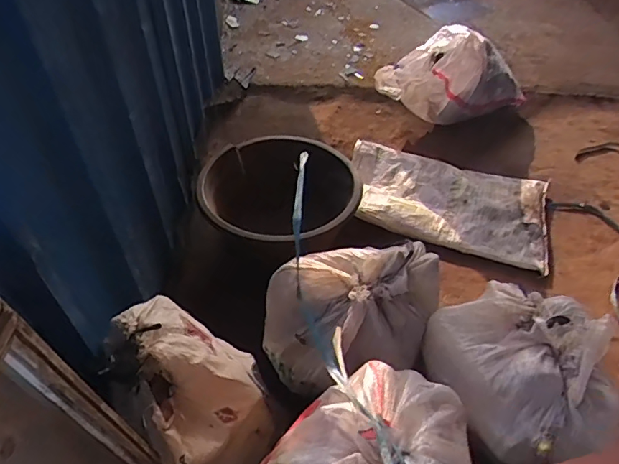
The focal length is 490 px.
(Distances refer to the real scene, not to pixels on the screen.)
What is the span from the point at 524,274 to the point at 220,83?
1.400 meters

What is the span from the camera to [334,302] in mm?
893

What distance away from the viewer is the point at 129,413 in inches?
32.15

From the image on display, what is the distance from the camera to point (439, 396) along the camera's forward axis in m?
0.739

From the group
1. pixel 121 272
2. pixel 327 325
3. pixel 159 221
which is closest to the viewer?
pixel 327 325

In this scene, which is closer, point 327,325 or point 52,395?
point 52,395

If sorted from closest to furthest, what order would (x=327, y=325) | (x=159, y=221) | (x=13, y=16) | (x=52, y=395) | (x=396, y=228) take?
(x=52, y=395) < (x=13, y=16) < (x=327, y=325) < (x=159, y=221) < (x=396, y=228)

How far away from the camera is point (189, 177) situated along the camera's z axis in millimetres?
1604

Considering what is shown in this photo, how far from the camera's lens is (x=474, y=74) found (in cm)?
171.1

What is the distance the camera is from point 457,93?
1745mm

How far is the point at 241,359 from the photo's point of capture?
1.037 m

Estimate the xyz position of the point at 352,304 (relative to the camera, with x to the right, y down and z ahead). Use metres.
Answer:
(0.077, 0.127, 0.861)

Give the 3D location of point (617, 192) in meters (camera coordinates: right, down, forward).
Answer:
(1.105, -0.140, 1.750)

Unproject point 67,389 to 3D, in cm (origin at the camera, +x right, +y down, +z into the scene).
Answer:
(-27.5, 18.0, 55.6)

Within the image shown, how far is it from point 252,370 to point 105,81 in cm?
66.0

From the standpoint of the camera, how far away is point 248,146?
5.284ft

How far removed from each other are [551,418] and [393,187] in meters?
1.089

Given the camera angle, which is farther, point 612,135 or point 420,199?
point 612,135

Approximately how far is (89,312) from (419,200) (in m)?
1.148

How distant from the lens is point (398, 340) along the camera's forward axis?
0.879 meters

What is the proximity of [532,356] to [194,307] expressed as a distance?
962mm

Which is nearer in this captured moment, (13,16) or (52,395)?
(52,395)

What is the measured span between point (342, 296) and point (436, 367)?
205mm
